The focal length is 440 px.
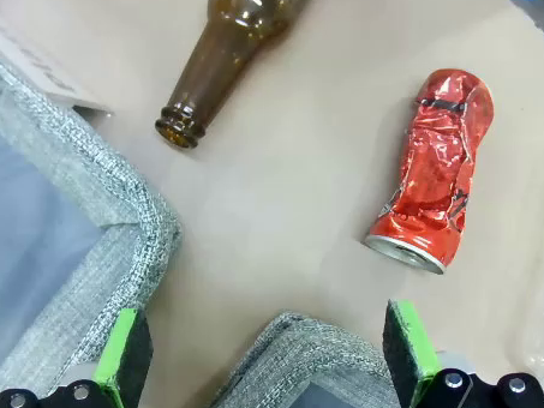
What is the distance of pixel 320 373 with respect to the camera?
0.241 meters

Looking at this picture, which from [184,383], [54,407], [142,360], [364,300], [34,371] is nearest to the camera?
[54,407]

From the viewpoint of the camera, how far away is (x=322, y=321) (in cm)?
25.8

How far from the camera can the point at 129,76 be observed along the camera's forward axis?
251 millimetres

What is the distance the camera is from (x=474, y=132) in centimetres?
24.5

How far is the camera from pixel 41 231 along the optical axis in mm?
229

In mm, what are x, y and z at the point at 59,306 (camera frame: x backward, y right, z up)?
(-221, -119, -58)

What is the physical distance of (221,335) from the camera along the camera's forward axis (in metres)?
0.246

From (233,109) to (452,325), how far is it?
0.667 feet

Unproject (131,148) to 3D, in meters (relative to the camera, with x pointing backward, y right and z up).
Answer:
(-0.247, -0.083, 0.033)

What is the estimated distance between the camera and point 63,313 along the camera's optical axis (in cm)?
21.8

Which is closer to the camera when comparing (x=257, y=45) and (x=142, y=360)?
(x=142, y=360)

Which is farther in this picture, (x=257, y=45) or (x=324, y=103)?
(x=324, y=103)

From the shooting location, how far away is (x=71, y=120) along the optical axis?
0.160 m

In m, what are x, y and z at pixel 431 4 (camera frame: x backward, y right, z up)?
(-0.301, 0.125, 0.155)

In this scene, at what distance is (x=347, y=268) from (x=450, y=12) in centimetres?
21.7

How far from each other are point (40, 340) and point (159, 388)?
0.245 ft

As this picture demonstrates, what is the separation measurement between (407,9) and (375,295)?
20.9cm

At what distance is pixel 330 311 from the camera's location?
259 millimetres

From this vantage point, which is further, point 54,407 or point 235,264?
point 235,264

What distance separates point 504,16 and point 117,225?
0.347 metres

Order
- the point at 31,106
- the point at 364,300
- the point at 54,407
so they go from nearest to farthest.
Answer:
1. the point at 54,407
2. the point at 31,106
3. the point at 364,300

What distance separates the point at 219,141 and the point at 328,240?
3.51 inches
